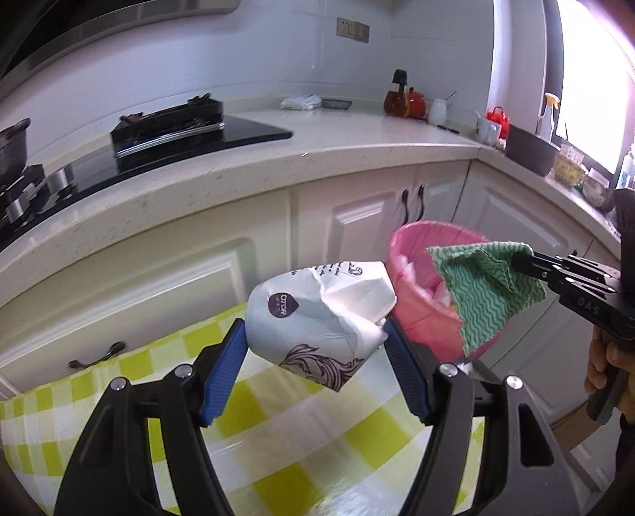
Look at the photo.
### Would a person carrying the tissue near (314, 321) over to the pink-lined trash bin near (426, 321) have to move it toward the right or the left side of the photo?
right

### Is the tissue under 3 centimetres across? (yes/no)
no

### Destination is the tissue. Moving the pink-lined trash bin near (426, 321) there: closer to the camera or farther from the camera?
closer

